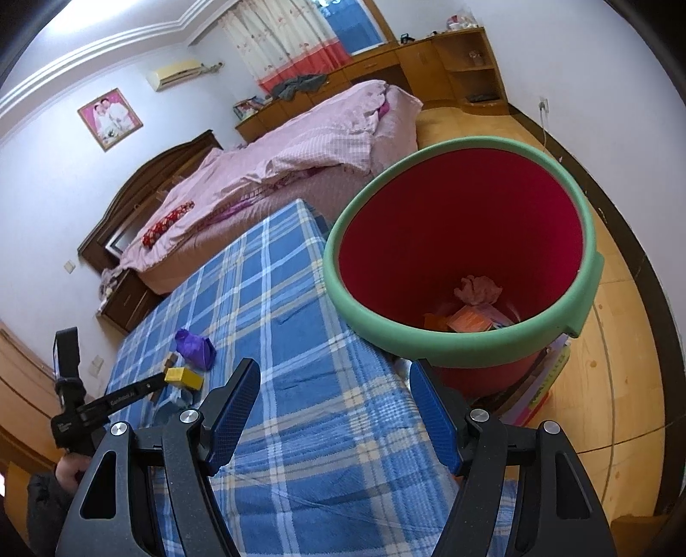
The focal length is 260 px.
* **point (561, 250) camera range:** 0.190 m.
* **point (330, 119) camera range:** 0.921 m.
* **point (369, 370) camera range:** 0.165 m.
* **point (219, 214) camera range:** 1.011 m.
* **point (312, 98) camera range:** 2.437 m.
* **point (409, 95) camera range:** 1.633 m.
